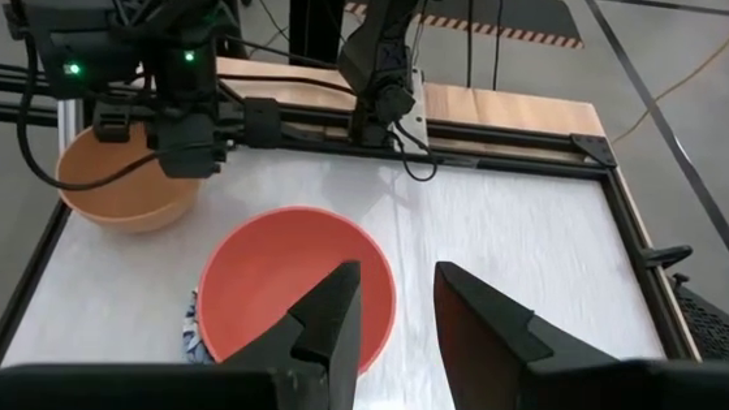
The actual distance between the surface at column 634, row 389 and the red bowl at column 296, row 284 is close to 37 cm.
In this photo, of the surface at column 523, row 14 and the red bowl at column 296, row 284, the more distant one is the surface at column 523, row 14.
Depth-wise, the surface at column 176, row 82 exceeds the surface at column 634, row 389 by 31 cm.
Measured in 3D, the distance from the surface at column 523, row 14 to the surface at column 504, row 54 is 44 cm.
